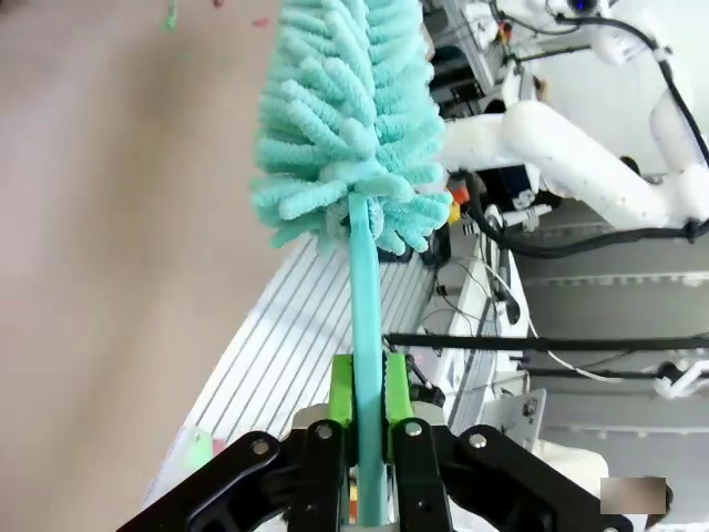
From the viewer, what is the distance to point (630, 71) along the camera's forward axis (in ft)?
8.02

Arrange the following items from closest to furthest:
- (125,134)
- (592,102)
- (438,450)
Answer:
(438,450)
(125,134)
(592,102)

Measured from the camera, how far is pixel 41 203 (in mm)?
237

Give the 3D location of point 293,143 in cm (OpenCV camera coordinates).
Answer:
(-2.7, -5.3, 14.5)

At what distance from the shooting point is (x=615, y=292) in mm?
2665

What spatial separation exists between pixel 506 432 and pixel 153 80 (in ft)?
3.37

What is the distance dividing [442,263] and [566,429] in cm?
192.4

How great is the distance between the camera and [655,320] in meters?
2.34

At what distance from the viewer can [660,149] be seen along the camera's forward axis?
0.63m

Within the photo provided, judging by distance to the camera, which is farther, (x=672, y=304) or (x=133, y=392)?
(x=672, y=304)

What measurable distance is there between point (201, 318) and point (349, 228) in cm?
27.1

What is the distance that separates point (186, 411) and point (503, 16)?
75.60 inches

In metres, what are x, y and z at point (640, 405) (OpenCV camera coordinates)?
(1.800, 0.788, 2.069)

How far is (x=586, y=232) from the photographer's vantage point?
10.388 ft

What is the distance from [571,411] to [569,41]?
7.670 ft

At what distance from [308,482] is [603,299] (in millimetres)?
3200

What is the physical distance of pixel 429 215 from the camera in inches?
6.15

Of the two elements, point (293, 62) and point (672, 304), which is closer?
point (293, 62)

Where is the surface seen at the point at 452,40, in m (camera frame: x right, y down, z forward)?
(0.406, -1.093, 1.547)

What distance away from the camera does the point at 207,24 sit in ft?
1.14

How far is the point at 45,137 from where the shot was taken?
0.765 ft

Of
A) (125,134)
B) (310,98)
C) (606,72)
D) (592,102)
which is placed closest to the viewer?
(310,98)
